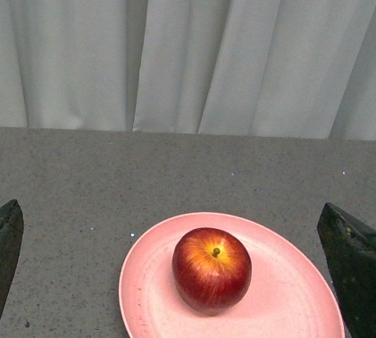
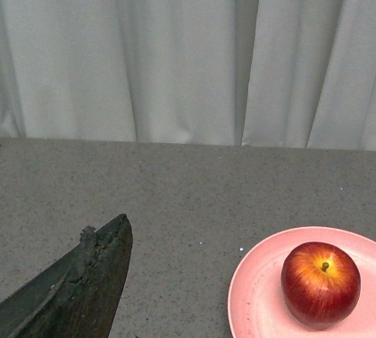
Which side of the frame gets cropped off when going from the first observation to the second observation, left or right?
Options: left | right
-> right
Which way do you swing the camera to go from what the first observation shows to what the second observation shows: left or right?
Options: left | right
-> left
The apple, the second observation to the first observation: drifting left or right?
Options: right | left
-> left
